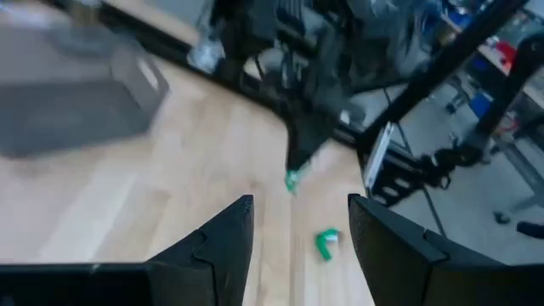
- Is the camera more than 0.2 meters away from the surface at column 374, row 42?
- yep
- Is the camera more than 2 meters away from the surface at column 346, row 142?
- nope
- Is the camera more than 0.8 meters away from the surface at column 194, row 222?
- nope
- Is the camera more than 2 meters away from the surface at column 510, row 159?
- yep
